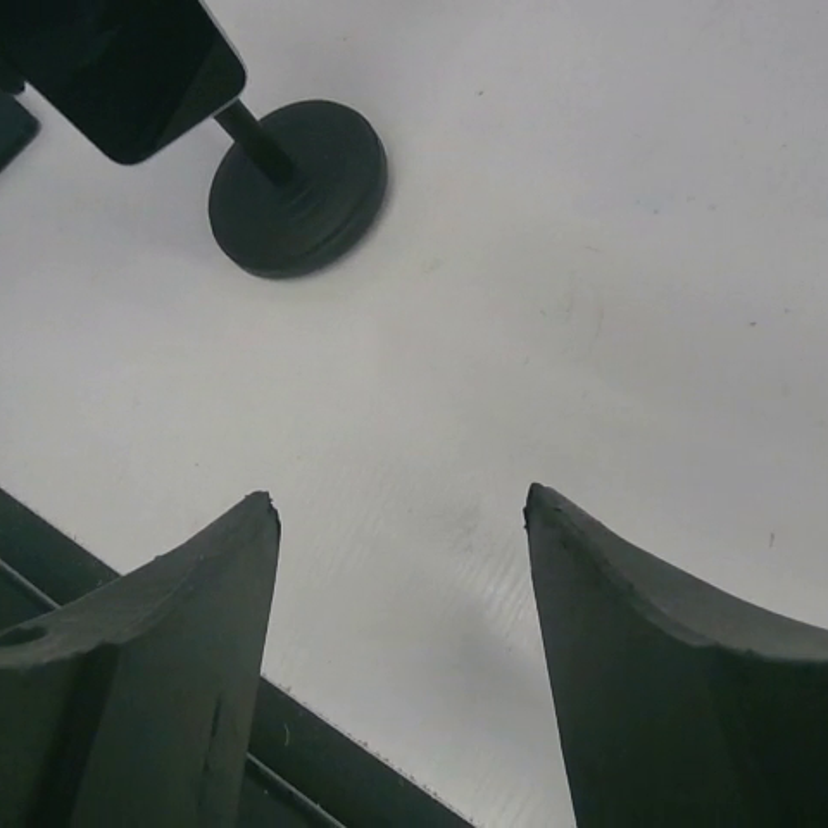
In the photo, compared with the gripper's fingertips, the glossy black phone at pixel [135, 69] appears higher.
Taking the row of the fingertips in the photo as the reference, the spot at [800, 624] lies below it.
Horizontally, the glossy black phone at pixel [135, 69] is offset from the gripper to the left.
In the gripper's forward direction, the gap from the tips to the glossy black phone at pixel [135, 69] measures 19.5 centimeters.
